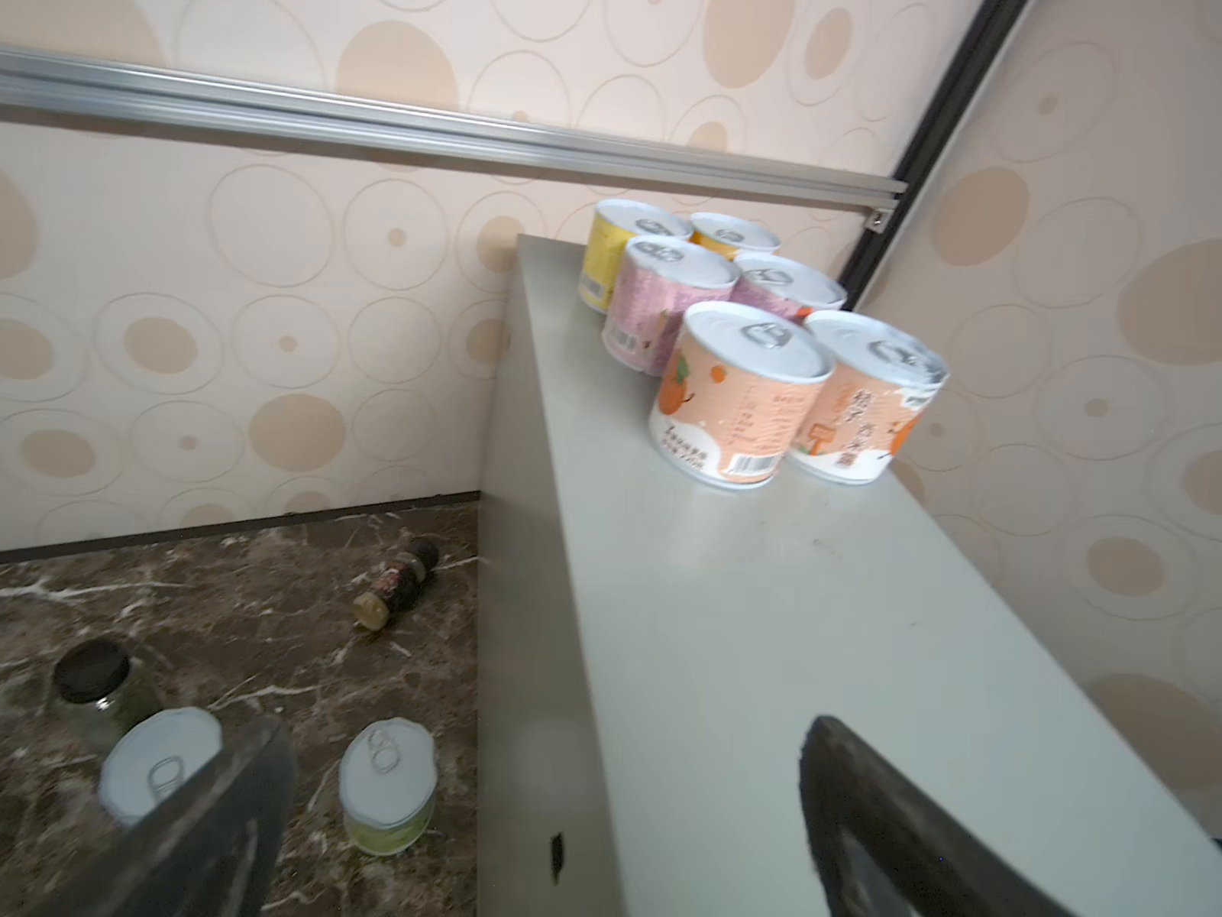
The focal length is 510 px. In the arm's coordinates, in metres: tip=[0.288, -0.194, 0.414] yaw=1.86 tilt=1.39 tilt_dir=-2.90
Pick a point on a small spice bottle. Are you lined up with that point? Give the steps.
Small spice bottle: at (104, 685)
Spot straight below the gripper: (489, 876)
Error right in the image ≈ -0.255 m
Error up in the image ≈ 0.164 m
Image right, in the arm's axes = (cos(yaw), sin(yaw)) = (cos(1.86), sin(1.86)) = (-0.285, 0.958)
Image up, in the arm's axes = (-sin(yaw), cos(yaw)) = (-0.958, -0.285)
Move = error right × image right + error up × image up = -0.255 × (-0.285, 0.958) + 0.164 × (-0.958, -0.285) = (-0.084, -0.291) m
Target = tip + move = (0.288, -0.194) + (-0.084, -0.291) = (0.204, -0.485) m
Length of the move = √((-0.084)² + (-0.291)²) = 0.303 m
Lined up (within 0.02 m)? 0.303 ≥ 0.02, so no
